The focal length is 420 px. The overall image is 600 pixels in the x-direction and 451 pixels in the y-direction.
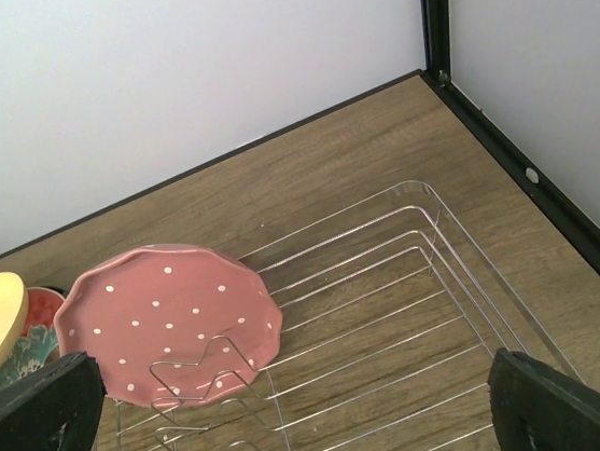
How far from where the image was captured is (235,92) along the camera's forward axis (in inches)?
25.31

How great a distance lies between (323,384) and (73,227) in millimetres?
518

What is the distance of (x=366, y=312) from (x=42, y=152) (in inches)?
21.16

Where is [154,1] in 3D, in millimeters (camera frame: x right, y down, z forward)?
(-185, -284, 524)

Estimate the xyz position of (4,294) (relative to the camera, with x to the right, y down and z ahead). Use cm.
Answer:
(-37.8, 8.8, 52.3)

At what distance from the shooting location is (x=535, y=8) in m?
0.429

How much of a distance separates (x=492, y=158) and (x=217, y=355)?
0.395 metres

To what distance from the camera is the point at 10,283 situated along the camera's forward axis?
1.717 feet

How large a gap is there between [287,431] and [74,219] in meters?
0.550

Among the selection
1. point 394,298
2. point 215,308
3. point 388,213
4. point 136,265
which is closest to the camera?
point 136,265

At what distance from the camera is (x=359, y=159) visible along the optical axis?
586mm

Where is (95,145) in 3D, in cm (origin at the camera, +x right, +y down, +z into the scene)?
(-31.8, -12.5, 64.1)

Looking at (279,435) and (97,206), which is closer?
(279,435)

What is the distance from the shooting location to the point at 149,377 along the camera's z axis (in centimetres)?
40.4

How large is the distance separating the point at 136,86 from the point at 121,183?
182 millimetres

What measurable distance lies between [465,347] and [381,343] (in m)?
0.078

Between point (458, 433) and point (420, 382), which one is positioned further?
point (420, 382)

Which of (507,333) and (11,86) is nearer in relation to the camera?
(507,333)

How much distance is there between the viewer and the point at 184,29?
21.97 inches

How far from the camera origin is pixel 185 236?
1.968 feet

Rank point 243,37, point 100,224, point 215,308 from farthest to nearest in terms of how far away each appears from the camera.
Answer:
point 100,224 > point 243,37 > point 215,308

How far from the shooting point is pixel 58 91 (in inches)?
22.39

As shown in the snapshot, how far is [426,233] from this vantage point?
482mm
